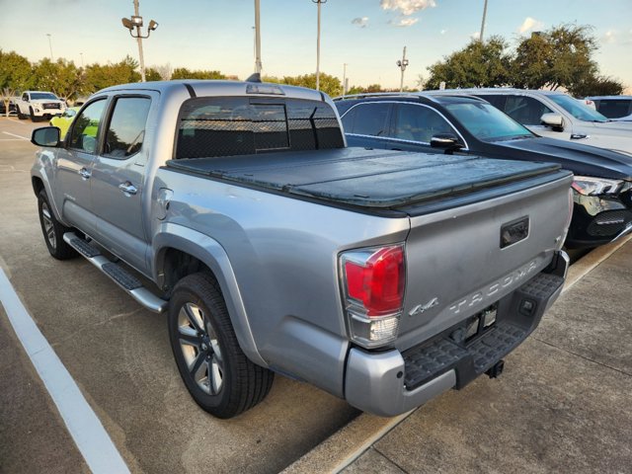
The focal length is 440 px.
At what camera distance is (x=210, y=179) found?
2326mm

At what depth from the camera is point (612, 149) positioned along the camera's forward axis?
21.0 ft

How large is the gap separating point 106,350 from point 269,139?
79.4 inches

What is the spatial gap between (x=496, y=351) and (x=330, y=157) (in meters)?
1.75

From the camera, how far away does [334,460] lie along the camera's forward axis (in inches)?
88.0

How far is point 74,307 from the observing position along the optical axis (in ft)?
13.1

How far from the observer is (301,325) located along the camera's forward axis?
1.87 meters

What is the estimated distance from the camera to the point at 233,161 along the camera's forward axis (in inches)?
117

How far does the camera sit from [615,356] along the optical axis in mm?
3244

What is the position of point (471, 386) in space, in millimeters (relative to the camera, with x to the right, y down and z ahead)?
(1006, 967, 2875)

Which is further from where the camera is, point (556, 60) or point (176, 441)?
point (556, 60)

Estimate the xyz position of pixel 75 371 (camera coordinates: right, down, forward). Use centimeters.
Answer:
(-165, 92, 305)

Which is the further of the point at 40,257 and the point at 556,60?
the point at 556,60

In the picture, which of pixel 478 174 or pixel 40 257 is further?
pixel 40 257

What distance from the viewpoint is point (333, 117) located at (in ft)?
13.2

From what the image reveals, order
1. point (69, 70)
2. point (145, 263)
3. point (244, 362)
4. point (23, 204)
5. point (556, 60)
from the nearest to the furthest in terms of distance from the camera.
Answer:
point (244, 362)
point (145, 263)
point (23, 204)
point (556, 60)
point (69, 70)

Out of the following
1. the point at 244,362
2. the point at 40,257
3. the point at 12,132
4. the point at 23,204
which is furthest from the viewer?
the point at 12,132

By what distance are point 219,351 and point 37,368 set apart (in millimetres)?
1609

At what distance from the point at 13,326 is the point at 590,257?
20.0 feet

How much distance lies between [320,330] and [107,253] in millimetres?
4074

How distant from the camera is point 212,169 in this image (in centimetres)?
250

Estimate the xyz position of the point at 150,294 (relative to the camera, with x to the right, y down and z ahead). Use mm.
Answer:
(-1144, 400, 3076)

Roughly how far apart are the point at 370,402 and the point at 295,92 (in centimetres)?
272
